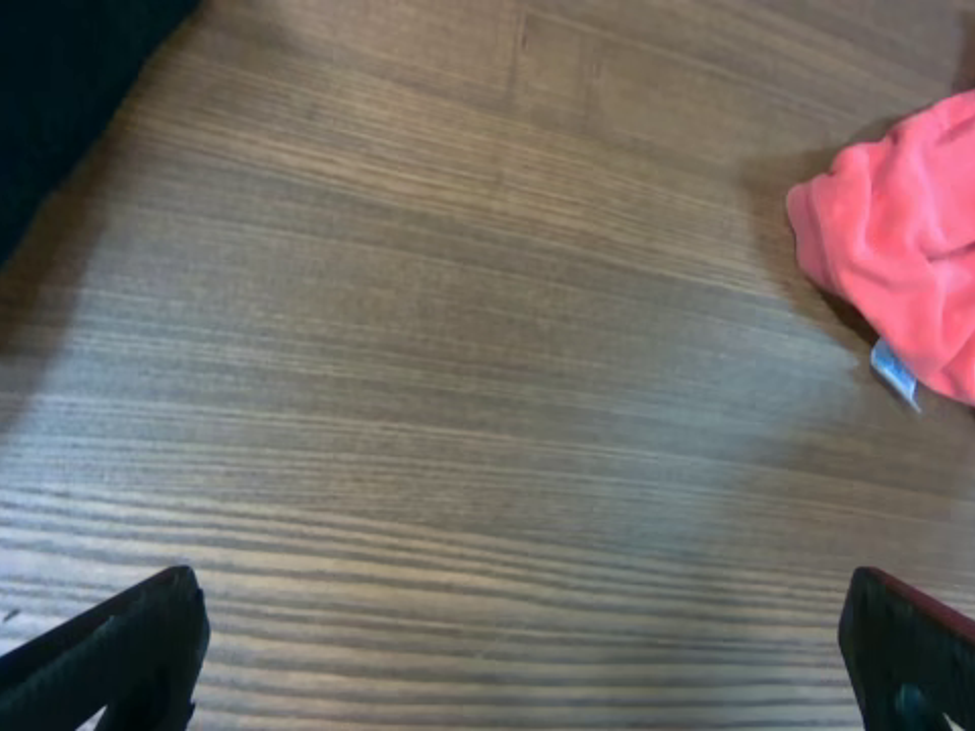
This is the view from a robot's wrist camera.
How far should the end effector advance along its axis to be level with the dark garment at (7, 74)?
126mm.

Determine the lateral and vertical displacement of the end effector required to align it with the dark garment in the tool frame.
Left by 143mm, up by 66mm.

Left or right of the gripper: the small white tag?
Right.

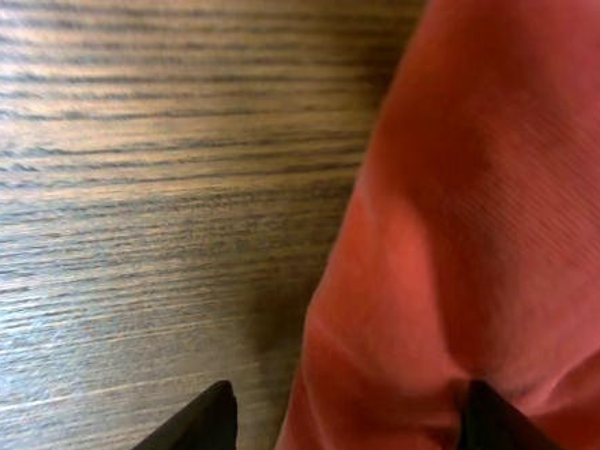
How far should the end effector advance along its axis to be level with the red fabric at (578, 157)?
14mm.

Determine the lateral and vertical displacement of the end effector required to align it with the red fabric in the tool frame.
Right by 45mm, up by 50mm.

